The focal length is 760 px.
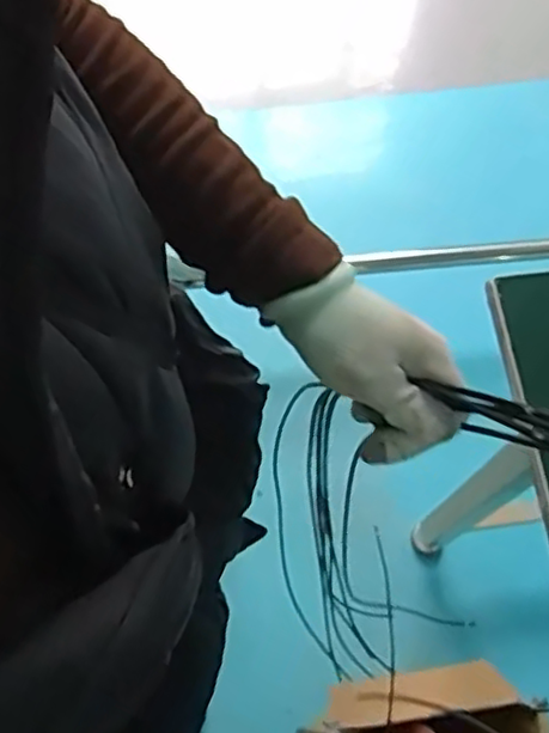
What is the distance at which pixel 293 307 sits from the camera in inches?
15.60

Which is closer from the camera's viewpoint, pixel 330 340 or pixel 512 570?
pixel 330 340

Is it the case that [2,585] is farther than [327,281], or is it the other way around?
[327,281]

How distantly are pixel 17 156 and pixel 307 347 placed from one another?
263 mm

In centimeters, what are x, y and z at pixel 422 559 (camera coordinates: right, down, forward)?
(24.2, 30.6, 125.6)

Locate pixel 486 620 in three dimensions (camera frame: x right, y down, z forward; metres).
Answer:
(0.325, 0.382, 1.189)

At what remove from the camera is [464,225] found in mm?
1572

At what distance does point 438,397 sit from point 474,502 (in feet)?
2.651

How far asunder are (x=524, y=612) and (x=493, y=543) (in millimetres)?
105

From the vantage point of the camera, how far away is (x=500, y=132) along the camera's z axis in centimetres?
155.0

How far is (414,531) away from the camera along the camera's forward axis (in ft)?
4.117

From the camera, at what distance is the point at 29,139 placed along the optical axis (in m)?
0.140

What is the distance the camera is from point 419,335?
39.2cm

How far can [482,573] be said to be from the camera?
1.206m

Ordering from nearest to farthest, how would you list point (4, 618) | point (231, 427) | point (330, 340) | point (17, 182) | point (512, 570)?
point (17, 182) < point (4, 618) < point (330, 340) < point (231, 427) < point (512, 570)

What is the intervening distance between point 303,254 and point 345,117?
132.1 centimetres

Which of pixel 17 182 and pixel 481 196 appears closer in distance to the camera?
pixel 17 182

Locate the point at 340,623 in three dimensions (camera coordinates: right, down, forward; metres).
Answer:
(0.089, 0.337, 1.039)

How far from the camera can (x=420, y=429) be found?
0.395 meters

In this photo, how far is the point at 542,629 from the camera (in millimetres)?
1121

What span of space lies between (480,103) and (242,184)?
1.323m

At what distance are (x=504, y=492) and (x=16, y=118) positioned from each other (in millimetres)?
1069

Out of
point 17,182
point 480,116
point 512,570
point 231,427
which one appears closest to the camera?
point 17,182
